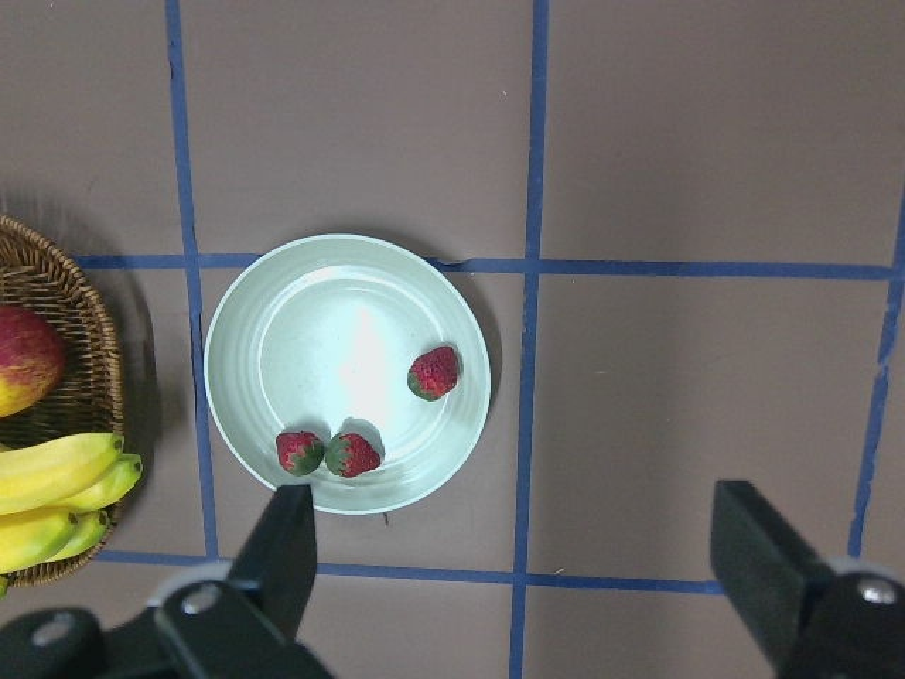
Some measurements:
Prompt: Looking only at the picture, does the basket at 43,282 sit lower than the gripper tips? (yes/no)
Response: no

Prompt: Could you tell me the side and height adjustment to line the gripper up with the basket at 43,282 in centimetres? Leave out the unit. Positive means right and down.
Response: -31.6, -1.4

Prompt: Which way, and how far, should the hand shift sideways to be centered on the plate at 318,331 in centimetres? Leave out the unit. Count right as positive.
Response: -11.9

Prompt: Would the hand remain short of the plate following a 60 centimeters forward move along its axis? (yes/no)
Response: no

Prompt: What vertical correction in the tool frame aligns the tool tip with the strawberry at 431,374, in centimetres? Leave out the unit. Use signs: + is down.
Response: 4.2

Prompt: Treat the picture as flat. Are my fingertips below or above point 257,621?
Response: above

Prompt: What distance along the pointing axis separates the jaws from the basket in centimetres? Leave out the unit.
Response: 30.9

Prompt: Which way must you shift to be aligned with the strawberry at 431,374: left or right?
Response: left

